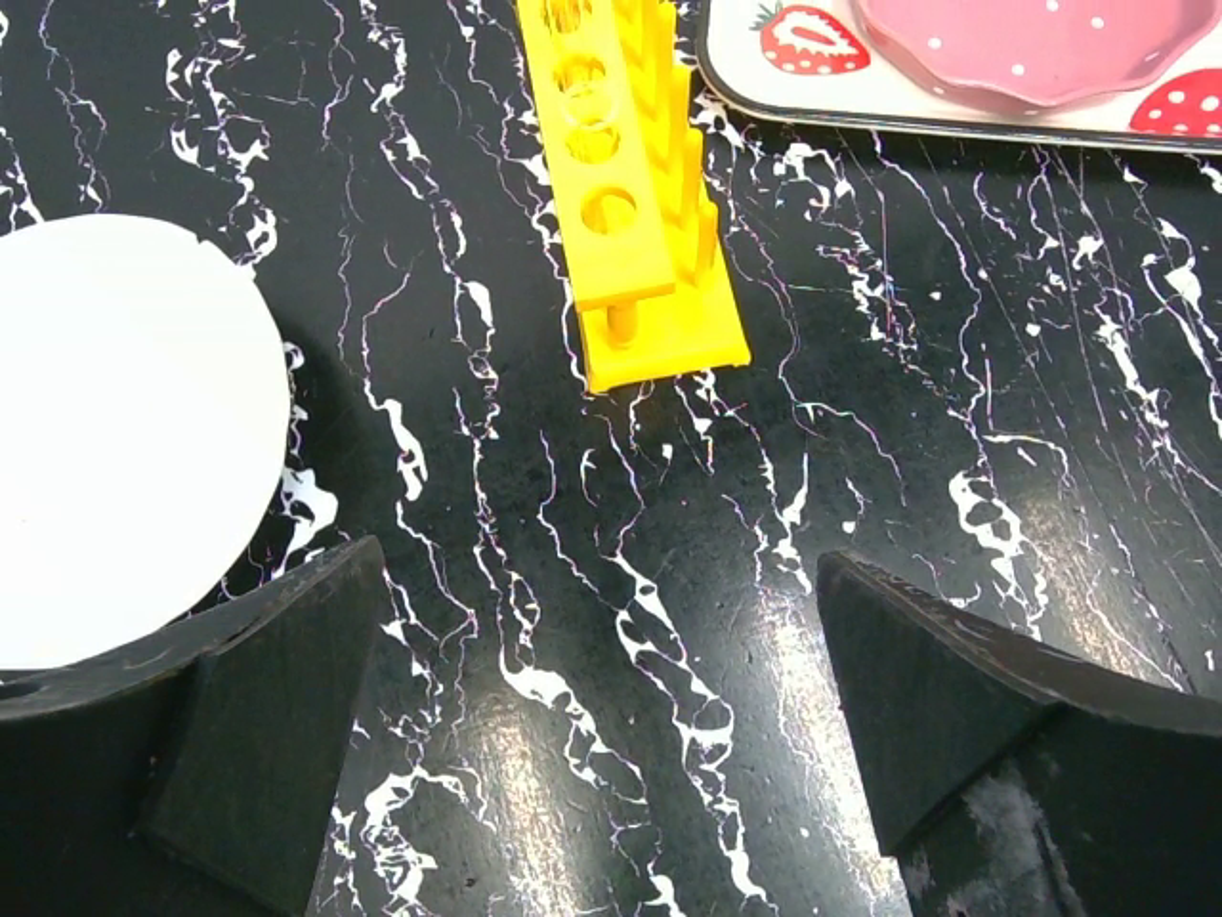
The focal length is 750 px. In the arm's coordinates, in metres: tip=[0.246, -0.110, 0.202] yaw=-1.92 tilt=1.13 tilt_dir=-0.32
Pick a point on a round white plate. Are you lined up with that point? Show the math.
Round white plate: pixel (115, 421)
Where the gripper would land if lowered vertically: (625, 619)
Error right in the image ≈ -0.247 m
Error up in the image ≈ 0.089 m
Image right, in the arm's axes = (cos(yaw), sin(yaw)) = (cos(-1.92), sin(-1.92)) = (-0.342, -0.940)
Image up, in the arm's axes = (-sin(yaw), cos(yaw)) = (0.940, -0.342)
Move = error right · image right + error up · image up = -0.247 · (-0.342, -0.940) + 0.089 · (0.940, -0.342) = (0.168, 0.202) m
Target = tip + move = (0.246, -0.110) + (0.168, 0.202) = (0.414, 0.092) m
Length of the move = √(0.168² + 0.202²) = 0.263 m
Lined up (within 0.02 m)? 0.263 ≥ 0.02, so no
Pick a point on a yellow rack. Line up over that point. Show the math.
Yellow rack: pixel (640, 211)
Where the gripper would land if lowered vertically: (625, 619)
Error right in the image ≈ 0.006 m
Error up in the image ≈ 0.147 m
Image right, in the arm's axes = (cos(yaw), sin(yaw)) = (cos(-1.92), sin(-1.92)) = (-0.342, -0.940)
Image up, in the arm's axes = (-sin(yaw), cos(yaw)) = (0.940, -0.342)
Move = error right · image right + error up · image up = 0.006 · (-0.342, -0.940) + 0.147 · (0.940, -0.342) = (0.136, -0.056) m
Target = tip + move = (0.246, -0.110) + (0.136, -0.056) = (0.382, -0.166) m
Length of the move = √(0.136² + (-0.056)²) = 0.147 m
Lined up already (within 0.02 m)? 0.147 ≥ 0.02, so no
